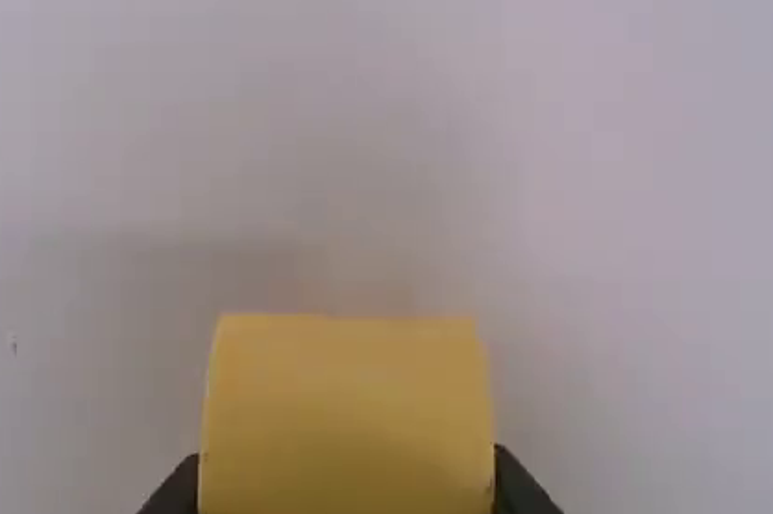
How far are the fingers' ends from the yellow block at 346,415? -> Roughly 2.0 centimeters.
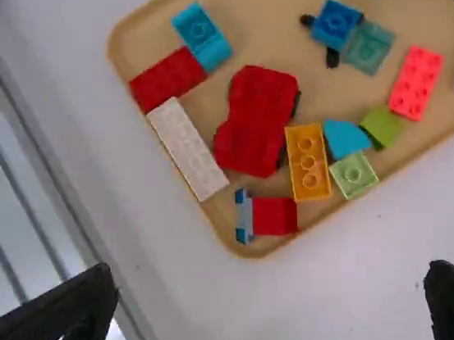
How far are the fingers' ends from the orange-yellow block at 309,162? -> Roughly 19.1 centimeters.
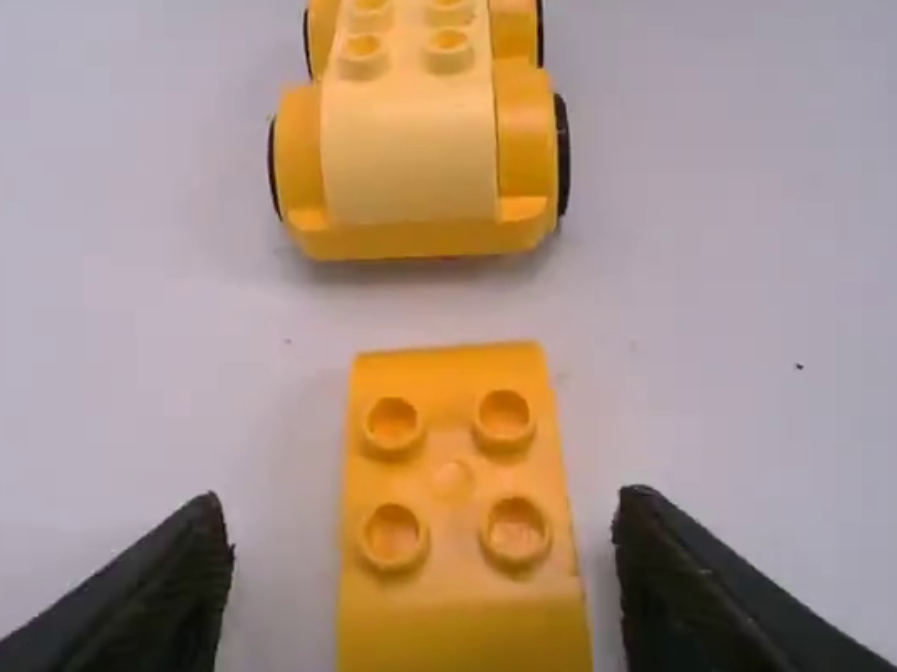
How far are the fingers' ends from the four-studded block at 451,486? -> Roughly 1.0 centimeters.
